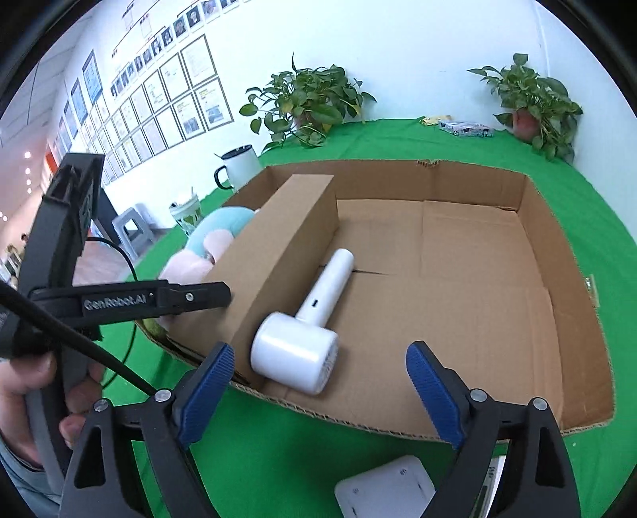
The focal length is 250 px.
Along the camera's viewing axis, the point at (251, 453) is 171 millimeters out.
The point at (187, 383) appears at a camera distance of 76 millimeters.
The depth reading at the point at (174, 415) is 60 millimeters.
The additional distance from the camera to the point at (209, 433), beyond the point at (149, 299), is 81 millimeters.
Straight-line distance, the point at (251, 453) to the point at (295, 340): 118 millimeters.
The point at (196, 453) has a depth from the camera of 172 millimeters.
